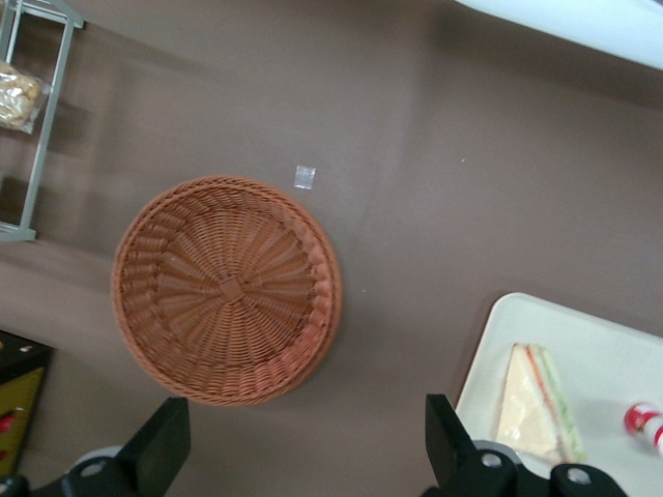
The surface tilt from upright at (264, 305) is 89°.
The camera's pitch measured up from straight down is 3°.
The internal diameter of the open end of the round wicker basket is 27 cm.
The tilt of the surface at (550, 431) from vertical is 89°.
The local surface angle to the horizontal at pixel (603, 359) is 0°.
